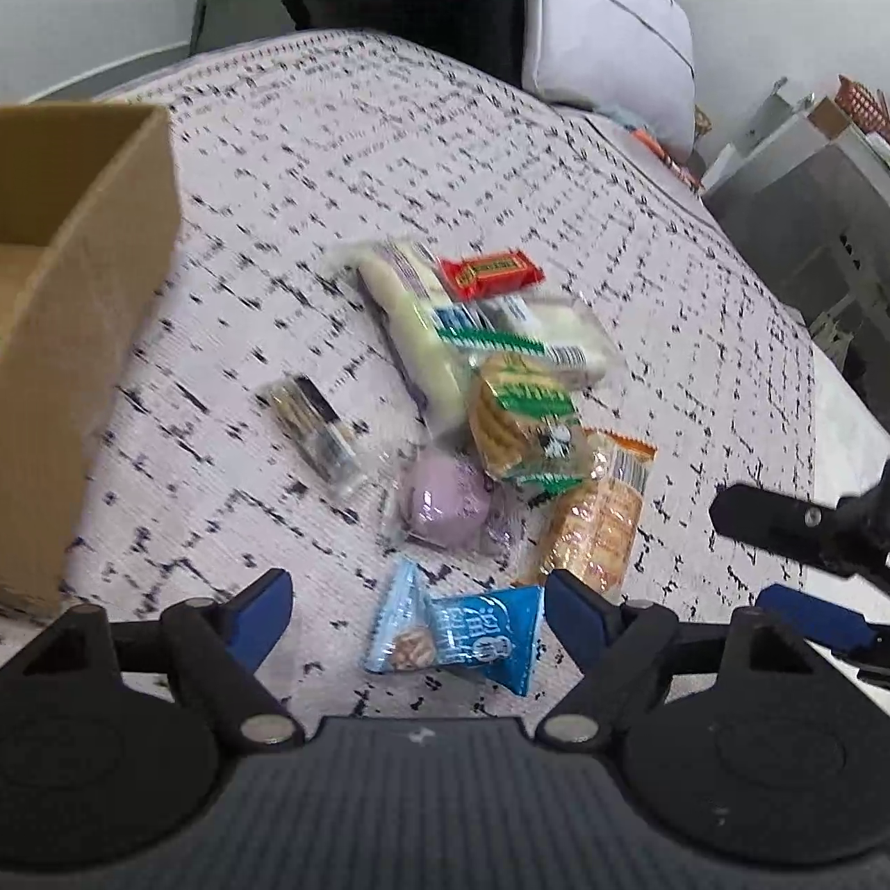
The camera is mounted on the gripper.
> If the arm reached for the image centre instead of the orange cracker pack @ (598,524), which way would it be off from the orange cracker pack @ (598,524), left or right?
Left
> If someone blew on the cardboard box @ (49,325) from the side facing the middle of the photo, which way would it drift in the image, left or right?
Left
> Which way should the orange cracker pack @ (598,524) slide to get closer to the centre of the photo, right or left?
Left
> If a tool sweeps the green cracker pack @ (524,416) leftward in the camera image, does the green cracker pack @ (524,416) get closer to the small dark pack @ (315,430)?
Yes
